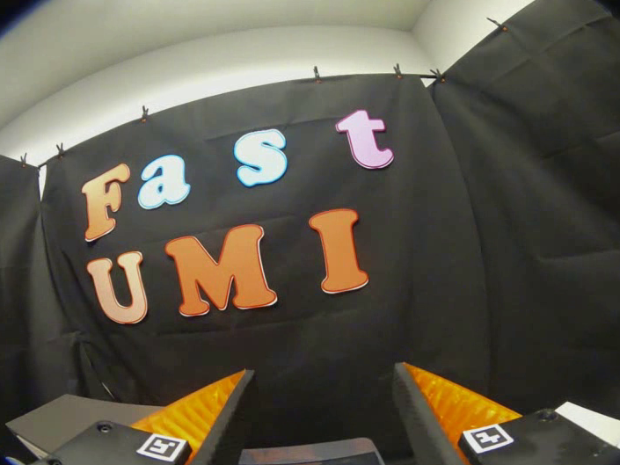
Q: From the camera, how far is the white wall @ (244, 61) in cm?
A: 124.5 cm or so.
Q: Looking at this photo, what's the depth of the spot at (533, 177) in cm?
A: The depth is 77.8 cm.
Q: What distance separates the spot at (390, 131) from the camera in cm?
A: Its depth is about 110.6 cm.
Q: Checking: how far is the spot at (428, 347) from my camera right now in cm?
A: 94.7 cm.
